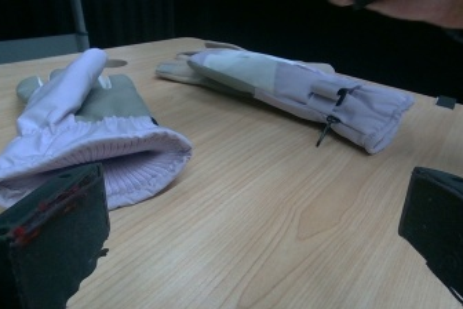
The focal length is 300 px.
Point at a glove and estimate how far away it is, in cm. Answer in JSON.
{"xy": [325, 98], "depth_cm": 28.2}
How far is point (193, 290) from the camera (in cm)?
14.3
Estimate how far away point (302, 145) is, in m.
0.273
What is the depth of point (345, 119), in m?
0.271
